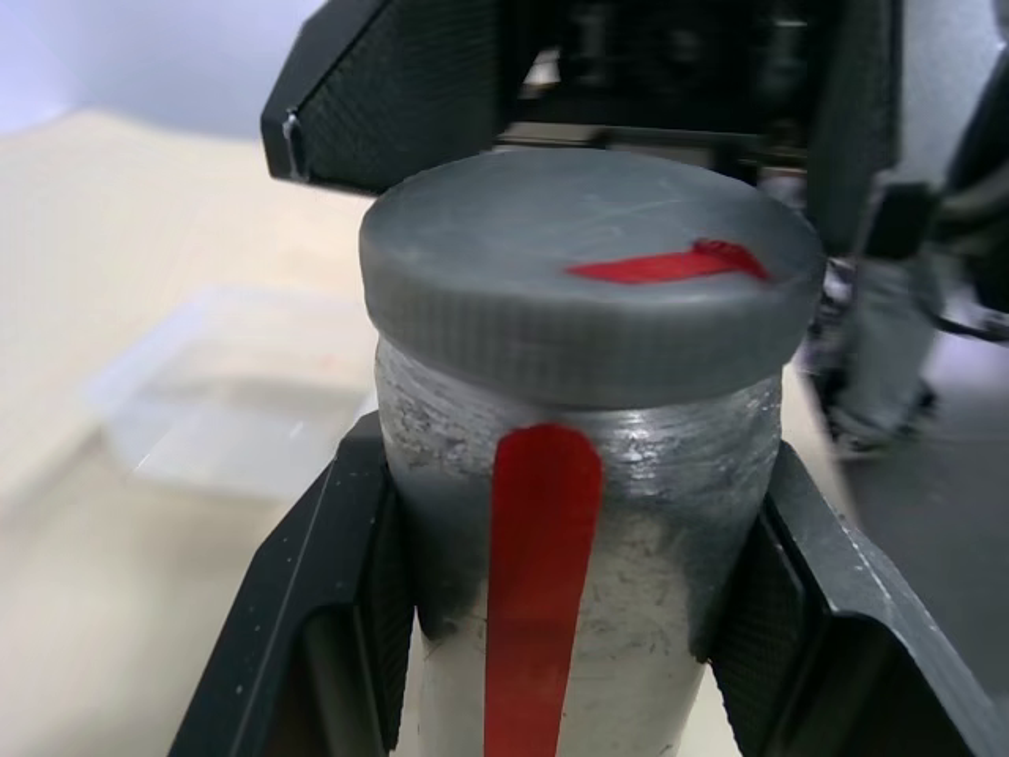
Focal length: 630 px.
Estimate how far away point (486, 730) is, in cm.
7.7
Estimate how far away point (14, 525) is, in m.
0.224
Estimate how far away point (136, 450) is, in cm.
26.0
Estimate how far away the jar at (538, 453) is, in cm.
6.6
